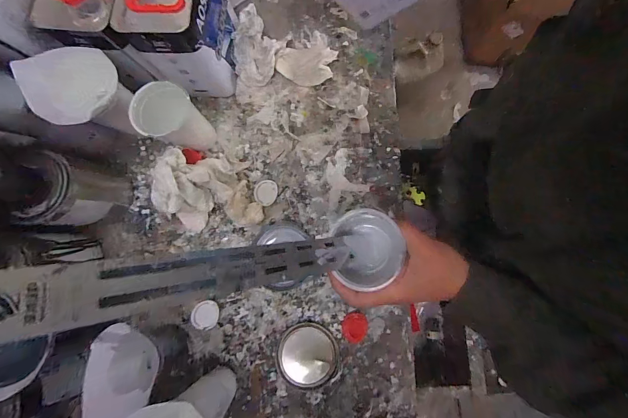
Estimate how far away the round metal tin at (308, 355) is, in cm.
51.0
